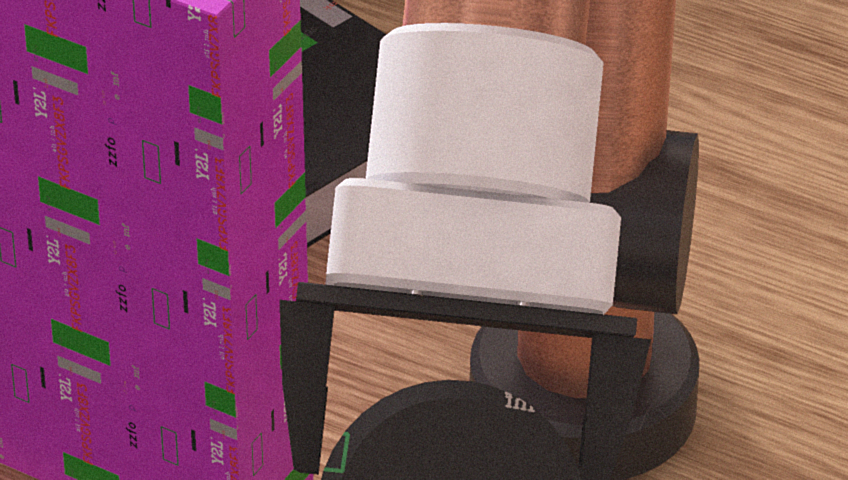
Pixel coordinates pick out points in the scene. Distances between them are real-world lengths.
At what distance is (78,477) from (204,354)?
124 millimetres

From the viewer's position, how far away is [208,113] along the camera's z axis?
1.373m

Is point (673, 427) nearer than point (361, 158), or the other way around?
point (673, 427)

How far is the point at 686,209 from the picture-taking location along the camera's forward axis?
1.504 metres

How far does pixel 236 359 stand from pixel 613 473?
0.645 feet

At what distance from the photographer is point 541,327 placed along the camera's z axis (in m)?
1.142

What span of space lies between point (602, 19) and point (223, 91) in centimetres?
17.4

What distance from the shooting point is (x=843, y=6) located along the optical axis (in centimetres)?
183.2

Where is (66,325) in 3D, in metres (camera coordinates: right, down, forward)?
(-0.148, 0.035, 1.495)

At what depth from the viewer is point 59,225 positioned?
4.788 ft

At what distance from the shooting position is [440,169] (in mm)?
1120

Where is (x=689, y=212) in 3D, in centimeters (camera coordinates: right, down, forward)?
(11.2, -1.2, 152.6)

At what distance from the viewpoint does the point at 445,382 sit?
3.574ft

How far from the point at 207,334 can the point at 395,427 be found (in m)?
0.376

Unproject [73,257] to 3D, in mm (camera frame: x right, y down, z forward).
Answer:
(-142, 7, 1467)

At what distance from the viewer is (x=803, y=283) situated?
1668 mm

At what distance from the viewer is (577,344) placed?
1537 millimetres

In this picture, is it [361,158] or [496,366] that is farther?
[361,158]

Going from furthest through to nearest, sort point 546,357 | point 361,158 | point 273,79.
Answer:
point 361,158
point 546,357
point 273,79

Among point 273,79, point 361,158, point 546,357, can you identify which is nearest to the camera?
point 273,79

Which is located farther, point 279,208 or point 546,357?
point 546,357

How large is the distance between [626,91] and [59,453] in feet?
0.965

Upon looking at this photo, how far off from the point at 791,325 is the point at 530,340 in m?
0.153
